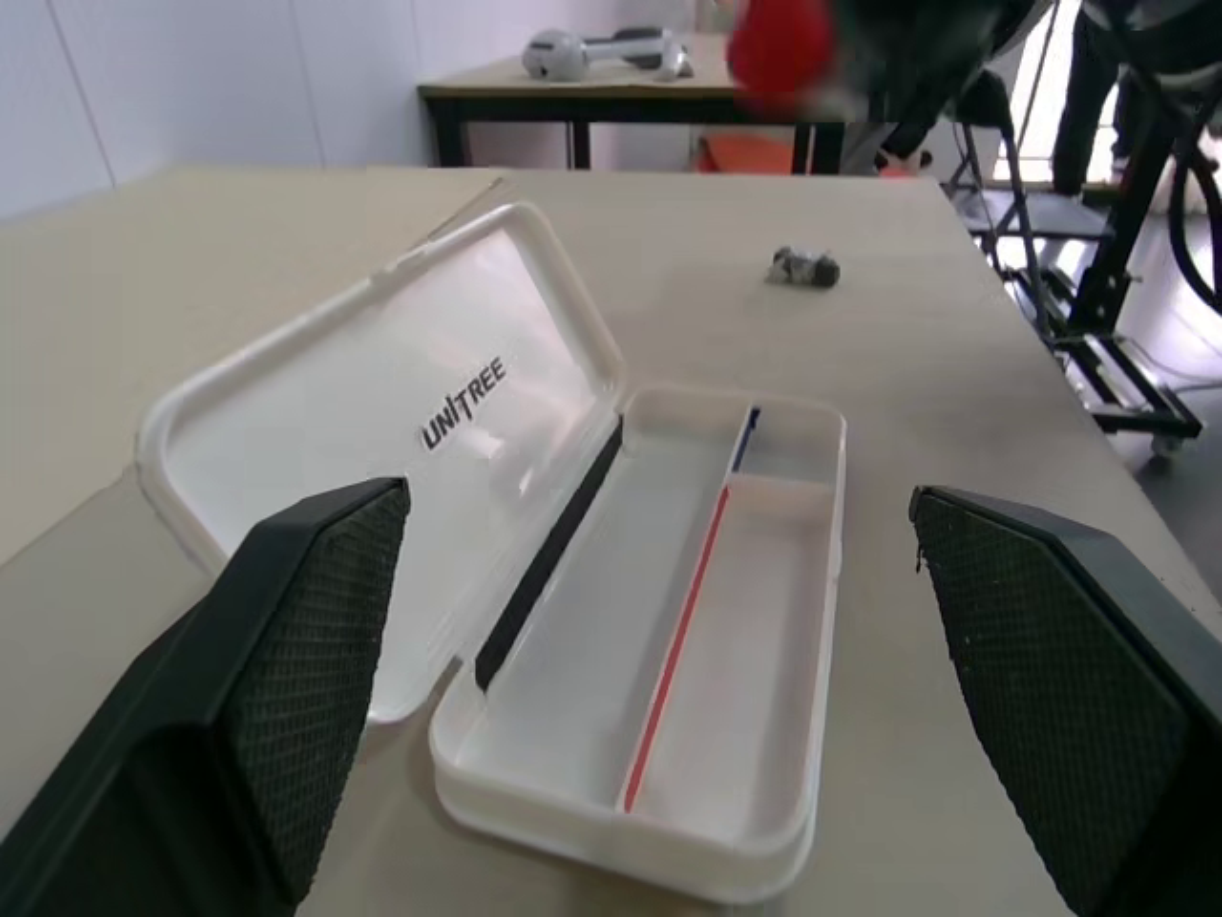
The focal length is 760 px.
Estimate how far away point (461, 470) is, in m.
0.228
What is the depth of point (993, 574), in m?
0.083
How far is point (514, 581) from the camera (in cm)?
22.9
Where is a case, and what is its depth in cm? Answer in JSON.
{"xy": [621, 554], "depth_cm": 25.5}
